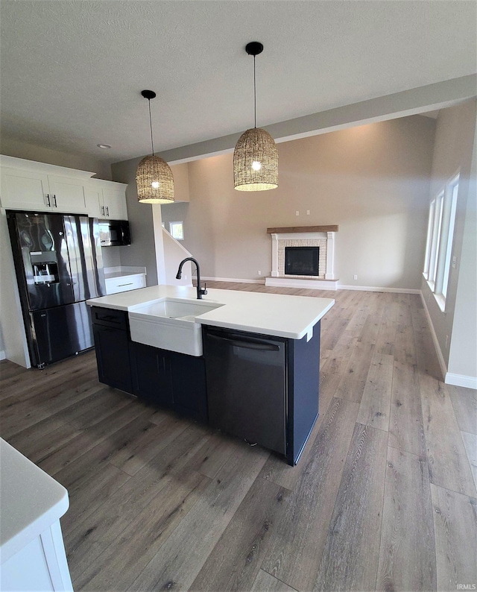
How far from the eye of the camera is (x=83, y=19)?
5.45 ft

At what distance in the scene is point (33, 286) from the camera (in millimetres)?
3168

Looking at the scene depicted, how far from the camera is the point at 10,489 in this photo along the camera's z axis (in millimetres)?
576

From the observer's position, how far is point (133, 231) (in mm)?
4641

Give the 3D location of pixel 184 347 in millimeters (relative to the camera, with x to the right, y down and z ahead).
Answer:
(-375, 360, 1976)

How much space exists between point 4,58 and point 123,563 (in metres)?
3.14

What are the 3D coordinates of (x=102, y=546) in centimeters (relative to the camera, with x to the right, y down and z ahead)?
(-65, 119, 136)

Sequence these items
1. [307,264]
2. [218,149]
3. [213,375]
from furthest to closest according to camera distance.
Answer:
[307,264] > [218,149] > [213,375]

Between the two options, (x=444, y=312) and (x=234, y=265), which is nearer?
(x=444, y=312)

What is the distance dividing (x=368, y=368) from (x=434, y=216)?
3.75 meters

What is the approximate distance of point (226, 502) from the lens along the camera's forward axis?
61.6 inches

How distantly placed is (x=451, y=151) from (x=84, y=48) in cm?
398

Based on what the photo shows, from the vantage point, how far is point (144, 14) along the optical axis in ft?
5.37

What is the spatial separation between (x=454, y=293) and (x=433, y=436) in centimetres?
140

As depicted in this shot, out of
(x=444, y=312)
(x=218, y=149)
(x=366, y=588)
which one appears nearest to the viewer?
(x=366, y=588)

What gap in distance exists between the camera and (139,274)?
463 cm

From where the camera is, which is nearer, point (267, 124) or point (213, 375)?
point (213, 375)

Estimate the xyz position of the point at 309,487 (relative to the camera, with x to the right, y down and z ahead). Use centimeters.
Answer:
(41, 111, 165)

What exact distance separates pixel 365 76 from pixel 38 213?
11.5 ft

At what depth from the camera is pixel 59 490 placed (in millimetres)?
573

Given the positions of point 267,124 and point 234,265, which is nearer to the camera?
point 267,124

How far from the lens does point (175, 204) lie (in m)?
9.32

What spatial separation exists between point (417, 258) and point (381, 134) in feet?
9.31
